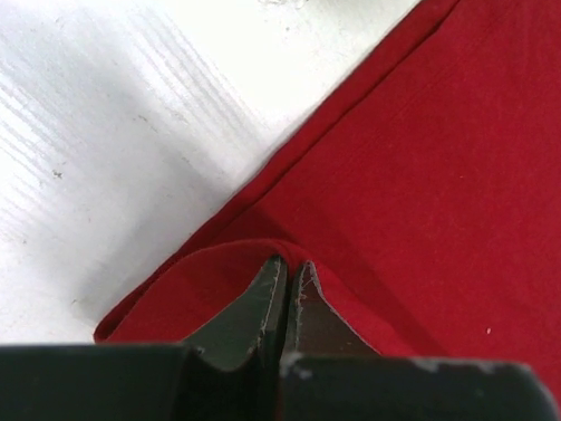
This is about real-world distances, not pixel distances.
Work out how far the point at (114, 250) is from the point at (218, 284). Reply in plain English.
Measured in 3D, the distance from the point at (114, 250) to the point at (218, 284) is 4.5 centimeters.
Which is further off, the point at (234, 28) or the point at (551, 346)? Reply in plain English.
Between the point at (234, 28) and the point at (551, 346), the more distant from the lens is the point at (551, 346).
Which is more close to camera, the point at (218, 284) or the point at (526, 25)? Reply in plain English.
For the point at (218, 284) versus the point at (526, 25), closer to the camera is the point at (218, 284).
Estimate depth: the point at (124, 173). Reply in plain English.
From the viewpoint of this photo, the point at (124, 173) is 17.1 centimeters away.
